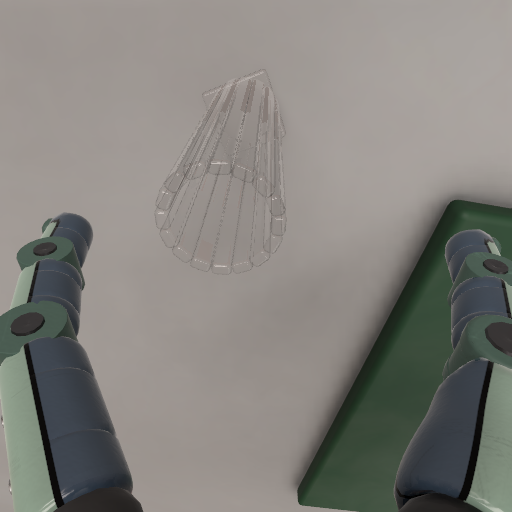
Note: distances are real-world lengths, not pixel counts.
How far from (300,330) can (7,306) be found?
0.171 meters

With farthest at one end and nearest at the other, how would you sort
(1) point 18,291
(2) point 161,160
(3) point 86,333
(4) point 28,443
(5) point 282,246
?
(3) point 86,333 → (5) point 282,246 → (2) point 161,160 → (1) point 18,291 → (4) point 28,443

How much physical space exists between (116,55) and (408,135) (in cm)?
11.6

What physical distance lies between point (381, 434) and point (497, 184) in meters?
0.179

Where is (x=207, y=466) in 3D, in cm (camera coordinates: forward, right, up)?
(31.6, -4.2, -18.3)

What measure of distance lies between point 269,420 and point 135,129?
0.220 m

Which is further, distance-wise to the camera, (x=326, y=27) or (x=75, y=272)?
(x=326, y=27)

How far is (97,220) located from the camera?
0.175m

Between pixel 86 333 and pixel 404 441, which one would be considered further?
pixel 404 441

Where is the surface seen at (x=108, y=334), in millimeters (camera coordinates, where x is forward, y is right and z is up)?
(222, -90, -48)

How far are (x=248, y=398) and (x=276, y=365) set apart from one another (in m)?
0.041

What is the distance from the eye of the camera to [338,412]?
255 mm

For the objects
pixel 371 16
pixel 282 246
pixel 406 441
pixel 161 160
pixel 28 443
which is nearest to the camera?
pixel 28 443

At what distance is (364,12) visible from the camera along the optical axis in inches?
4.83

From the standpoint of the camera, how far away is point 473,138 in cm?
14.6

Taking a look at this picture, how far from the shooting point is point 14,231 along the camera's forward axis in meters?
0.180

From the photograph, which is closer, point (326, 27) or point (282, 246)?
point (326, 27)

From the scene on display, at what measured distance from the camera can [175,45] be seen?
0.131 m

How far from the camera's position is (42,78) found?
13.9 cm

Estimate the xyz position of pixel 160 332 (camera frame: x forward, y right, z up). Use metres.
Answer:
(0.219, -0.057, -0.046)

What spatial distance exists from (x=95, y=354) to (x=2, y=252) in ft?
0.275

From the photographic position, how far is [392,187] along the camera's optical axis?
15.9 centimetres

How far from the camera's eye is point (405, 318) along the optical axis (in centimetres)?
18.5
